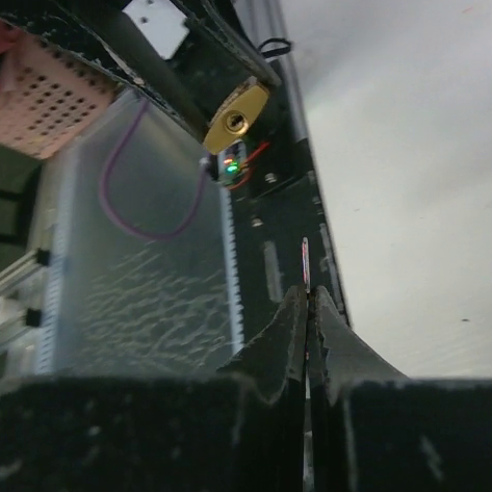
In the real world, how long is the brass padlock at (x=242, y=106) (centimetres)? Just the number.
=> 3.7
Hey, how wide's the brass padlock at (x=242, y=106) (centimetres)? Just the number.
=> 1.5
